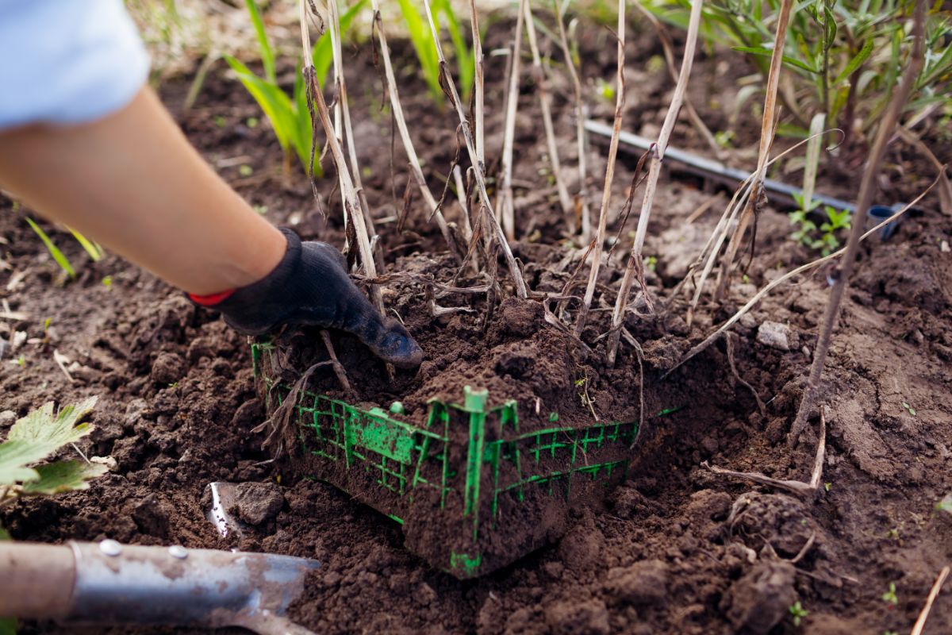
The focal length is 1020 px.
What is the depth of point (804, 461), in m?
0.831
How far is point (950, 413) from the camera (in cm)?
88.8
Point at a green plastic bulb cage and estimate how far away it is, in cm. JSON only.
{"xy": [454, 468], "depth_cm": 77.6}
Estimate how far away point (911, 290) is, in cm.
99.4
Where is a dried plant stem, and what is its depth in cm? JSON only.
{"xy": [785, 278], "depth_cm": 85.3}
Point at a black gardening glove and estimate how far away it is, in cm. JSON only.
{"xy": [314, 302], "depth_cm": 78.8}
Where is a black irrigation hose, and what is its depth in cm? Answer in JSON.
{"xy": [711, 167], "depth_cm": 118.8}
